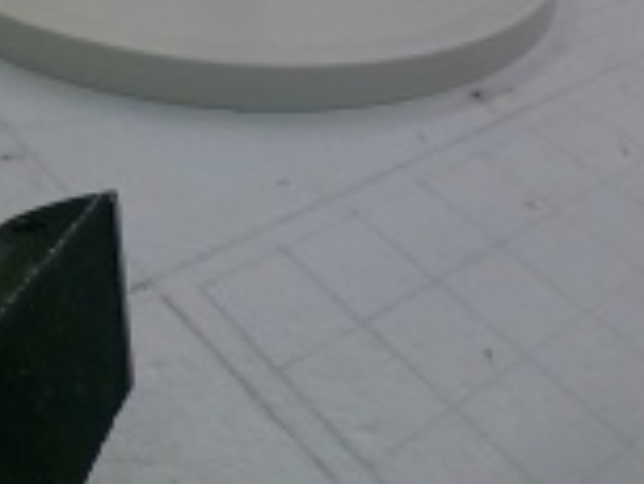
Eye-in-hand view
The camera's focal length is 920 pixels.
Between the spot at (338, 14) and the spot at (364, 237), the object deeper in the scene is the spot at (338, 14).
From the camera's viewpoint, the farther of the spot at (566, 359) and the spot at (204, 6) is the spot at (204, 6).
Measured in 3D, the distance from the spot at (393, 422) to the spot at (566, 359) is 1.5 in.
